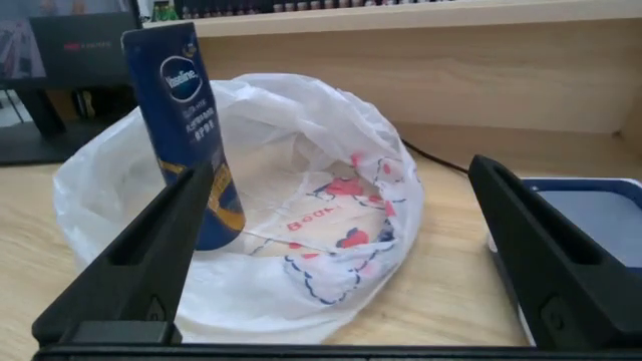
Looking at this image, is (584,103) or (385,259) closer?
(385,259)

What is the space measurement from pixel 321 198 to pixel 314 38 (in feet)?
0.90

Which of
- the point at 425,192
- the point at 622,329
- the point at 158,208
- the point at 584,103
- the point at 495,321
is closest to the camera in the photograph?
the point at 622,329

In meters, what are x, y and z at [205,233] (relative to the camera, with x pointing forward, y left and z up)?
(0.254, 0.089, -0.042)

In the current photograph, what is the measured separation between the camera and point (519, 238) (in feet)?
0.29

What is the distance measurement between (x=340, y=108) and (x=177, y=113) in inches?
7.63

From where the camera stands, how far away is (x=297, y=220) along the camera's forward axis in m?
0.33

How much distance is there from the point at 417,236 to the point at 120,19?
49.9cm

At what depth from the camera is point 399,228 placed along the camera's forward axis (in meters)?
0.26

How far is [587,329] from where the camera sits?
0.07 meters

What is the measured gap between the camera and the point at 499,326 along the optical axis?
217 mm

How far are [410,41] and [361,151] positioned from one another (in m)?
0.21

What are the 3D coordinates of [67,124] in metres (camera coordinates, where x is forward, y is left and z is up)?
(0.618, 0.480, 0.103)

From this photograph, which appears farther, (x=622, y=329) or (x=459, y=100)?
(x=459, y=100)

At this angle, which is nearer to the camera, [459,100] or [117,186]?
[117,186]

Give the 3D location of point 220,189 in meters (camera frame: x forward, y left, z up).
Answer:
(0.261, 0.080, -0.008)

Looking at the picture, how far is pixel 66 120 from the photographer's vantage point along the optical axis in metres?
0.63

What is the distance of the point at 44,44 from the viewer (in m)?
0.48

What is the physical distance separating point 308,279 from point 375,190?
0.505 feet

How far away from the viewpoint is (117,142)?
251 millimetres

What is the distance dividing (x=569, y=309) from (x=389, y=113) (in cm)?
48.0

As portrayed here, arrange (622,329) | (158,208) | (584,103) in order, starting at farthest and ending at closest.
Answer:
1. (584,103)
2. (158,208)
3. (622,329)

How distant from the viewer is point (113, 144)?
0.813 feet
